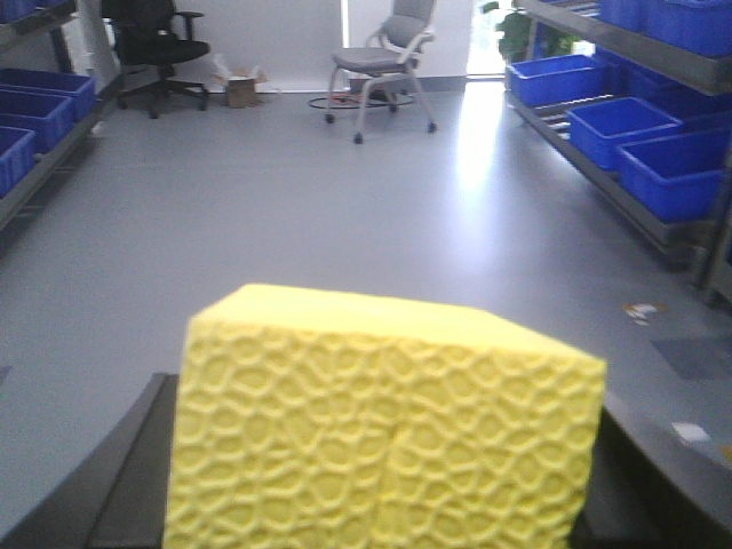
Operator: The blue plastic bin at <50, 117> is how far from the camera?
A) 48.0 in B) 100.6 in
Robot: B
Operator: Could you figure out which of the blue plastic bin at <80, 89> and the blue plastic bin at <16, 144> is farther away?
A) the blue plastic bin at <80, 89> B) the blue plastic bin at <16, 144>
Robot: A
